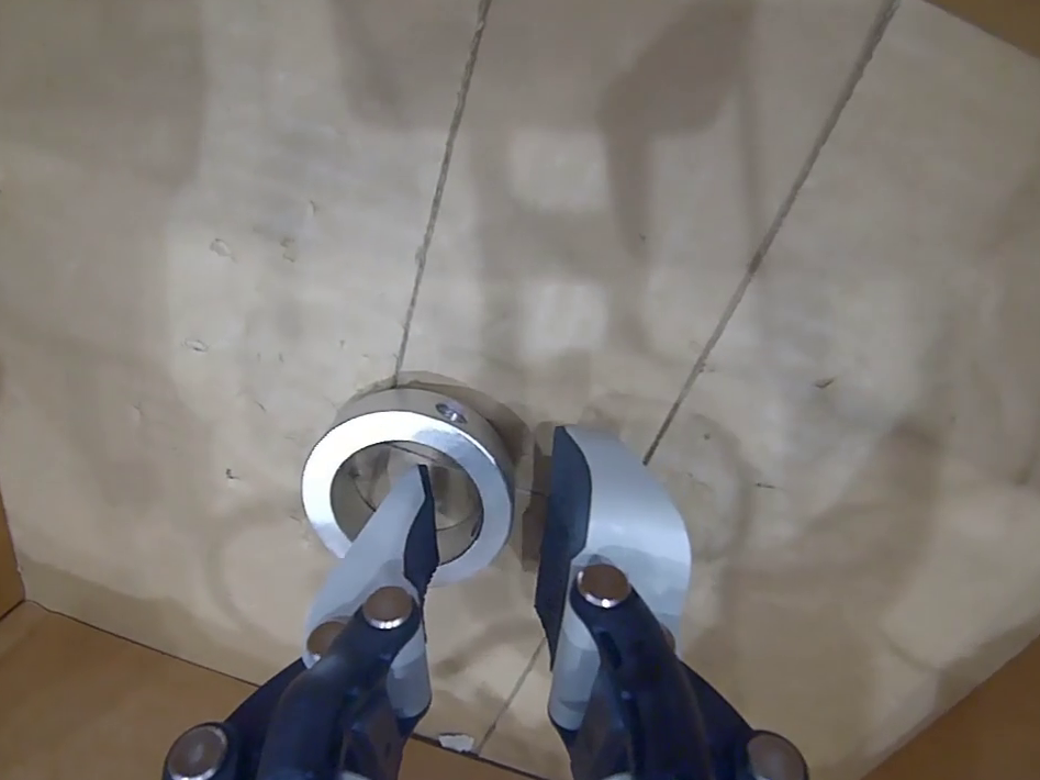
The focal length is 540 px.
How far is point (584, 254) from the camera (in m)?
0.111
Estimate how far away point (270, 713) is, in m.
0.077
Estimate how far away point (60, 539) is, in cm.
17.6
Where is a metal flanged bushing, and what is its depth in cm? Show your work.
Pixel: (381, 433)
Opposite edges: (310, 452), (513, 509)
Apparent size = sqrt((513 - 310)**2 + (509 - 452)**2) = 211 px
Physical size ~ 5.1 cm
Distance from the camera = focal length * physical size / apparent size = 540 * 5.1 / 211 = 13.1 cm
